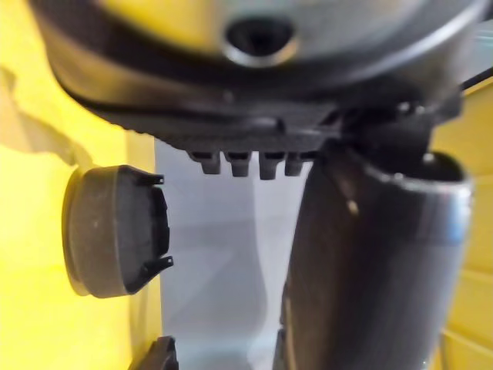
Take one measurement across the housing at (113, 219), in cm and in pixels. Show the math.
True size: about 13.2 cm
Endpoints: (107, 166), (122, 295)
Apparent size = sqrt((122 - 107)^2 + (295 - 166)^2) = 130 px
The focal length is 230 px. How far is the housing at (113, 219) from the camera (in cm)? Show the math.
Depth = focal length * true size / apparent size = 230 * 13.2 / 130 = 23.4 cm
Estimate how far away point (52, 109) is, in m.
0.19
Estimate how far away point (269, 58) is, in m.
0.04
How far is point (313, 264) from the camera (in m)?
0.06
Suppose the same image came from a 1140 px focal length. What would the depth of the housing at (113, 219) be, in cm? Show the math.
Depth = focal length * true size / apparent size = 1140 * 13.2 / 130 = 115.8 cm
